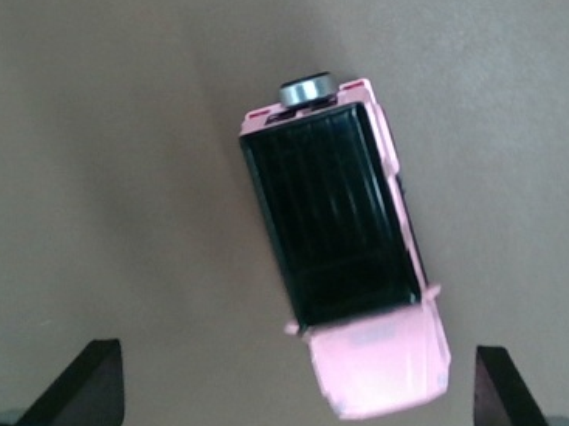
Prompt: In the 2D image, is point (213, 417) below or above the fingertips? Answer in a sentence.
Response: In the 2D image, point (213, 417) is below the fingertips.

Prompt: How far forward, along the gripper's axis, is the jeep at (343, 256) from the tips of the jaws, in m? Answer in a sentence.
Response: The remaining forward travel before the fingers are even with the jeep at (343, 256) is 0.028 metres.

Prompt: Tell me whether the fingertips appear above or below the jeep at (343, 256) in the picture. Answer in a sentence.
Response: The fingertips appear below the jeep at (343, 256) in the picture.

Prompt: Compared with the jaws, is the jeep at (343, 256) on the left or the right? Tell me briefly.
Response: Measured against the claw, the jeep at (343, 256) lies right.

